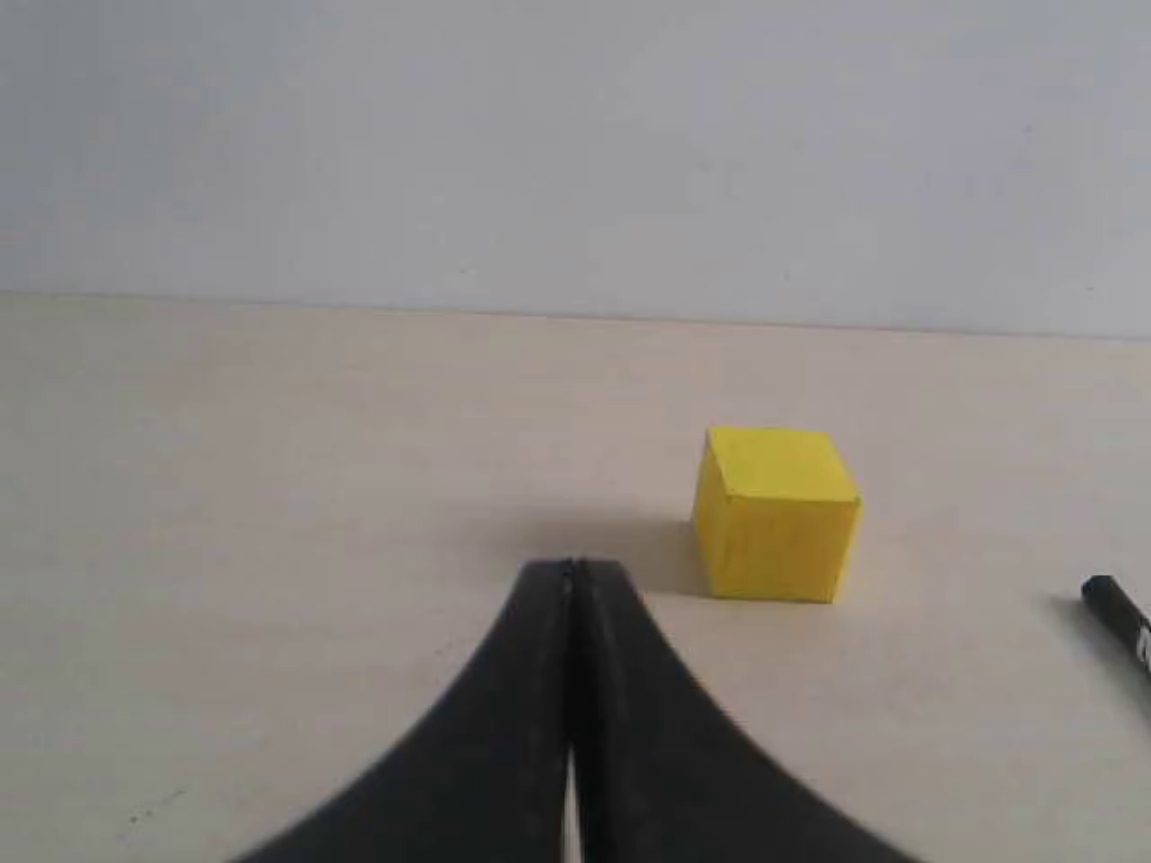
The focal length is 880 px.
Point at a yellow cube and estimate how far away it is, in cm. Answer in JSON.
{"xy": [774, 513], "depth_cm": 39.2}
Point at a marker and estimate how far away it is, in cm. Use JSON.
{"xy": [1119, 617], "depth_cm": 40.5}
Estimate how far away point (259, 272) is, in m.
0.67
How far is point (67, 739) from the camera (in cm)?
33.0
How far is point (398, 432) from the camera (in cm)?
52.8
